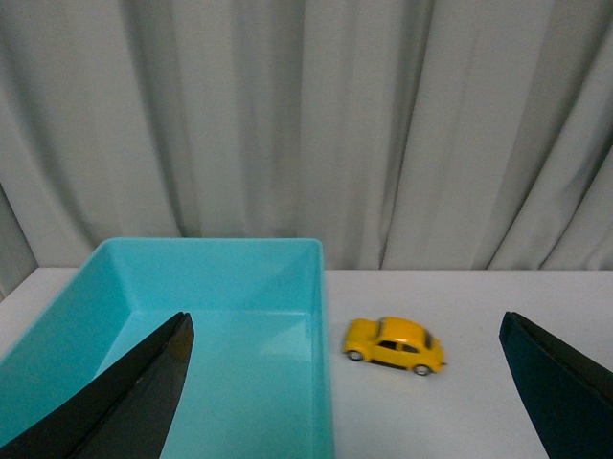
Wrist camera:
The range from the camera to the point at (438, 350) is 39.5 centimetres.
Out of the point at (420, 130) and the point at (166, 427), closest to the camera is the point at (166, 427).
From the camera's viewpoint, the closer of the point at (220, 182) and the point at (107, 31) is the point at (107, 31).
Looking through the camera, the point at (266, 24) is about 37.3 centimetres away.
